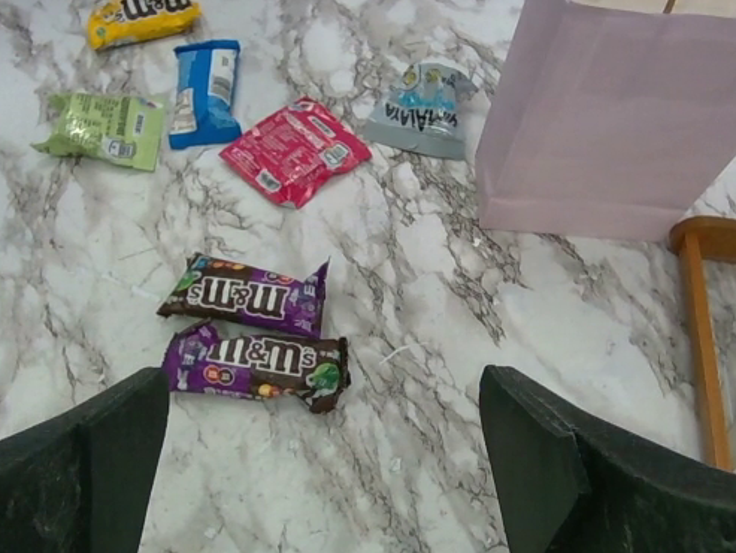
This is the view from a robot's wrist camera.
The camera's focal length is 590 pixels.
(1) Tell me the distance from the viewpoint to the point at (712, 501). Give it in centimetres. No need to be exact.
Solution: I'd say 6 cm.
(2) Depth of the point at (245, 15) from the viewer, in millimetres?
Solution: It's about 620 mm away.
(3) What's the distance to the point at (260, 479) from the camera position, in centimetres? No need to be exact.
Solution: It's 37 cm away.
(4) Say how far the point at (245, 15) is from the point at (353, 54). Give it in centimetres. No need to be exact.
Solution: They're about 13 cm apart.
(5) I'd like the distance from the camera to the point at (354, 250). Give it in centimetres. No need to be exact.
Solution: It's about 47 cm away.
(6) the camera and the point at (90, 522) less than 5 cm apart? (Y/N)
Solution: N
